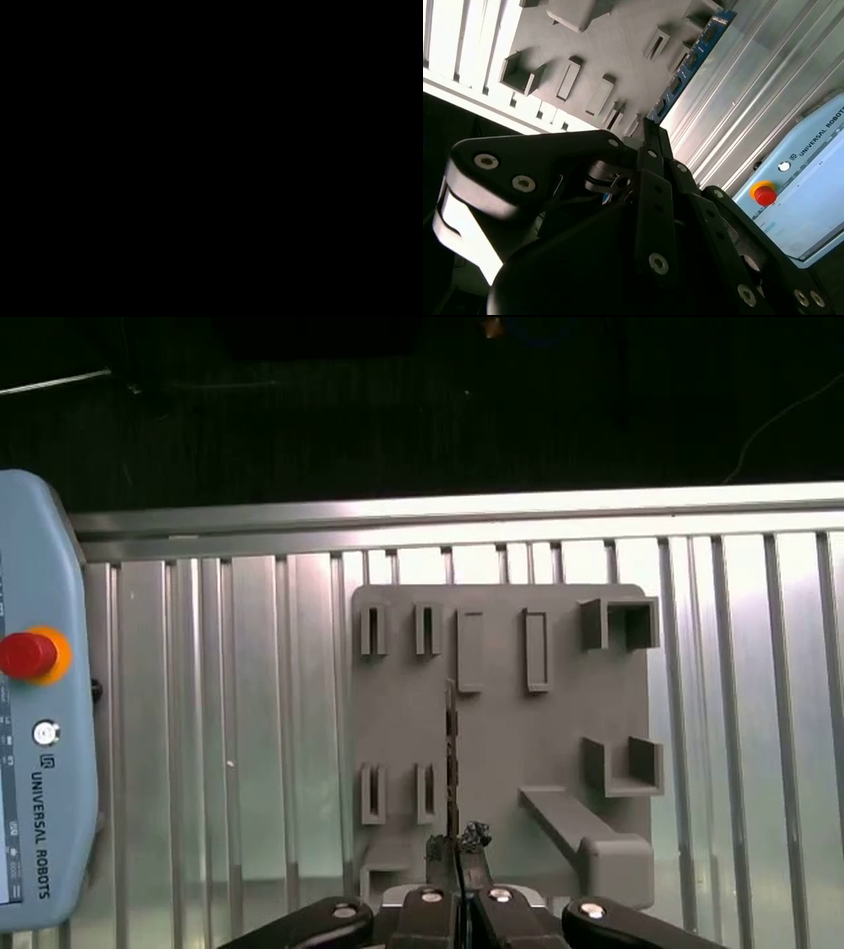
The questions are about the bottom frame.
- How much depth separates the pendant at x=41, y=753 from pixel x=245, y=467, in cm?
= 82.2
- How much depth separates pixel x=841, y=755 from pixel x=528, y=354, in cm?
= 82.0
- distance camera pixel x=292, y=668
Measure in cm.
= 36.8
- What's the z-distance of the grey holder plate at x=528, y=725 from the camera, in cm?
= 36.3
